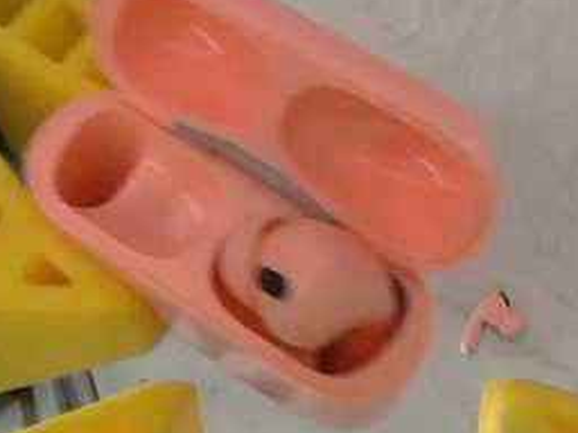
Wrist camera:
(1) Which one would be too big for the other's tight-fitting case, the pink earbud near (305, 276) or the salmon-pink charging case near (247, 122)?
Solution: the salmon-pink charging case
(2) Would making a life-size cutout of the salmon-pink charging case near (247, 122) as large as the pink earbud near (305, 276) really is require scaling it down?
Solution: yes
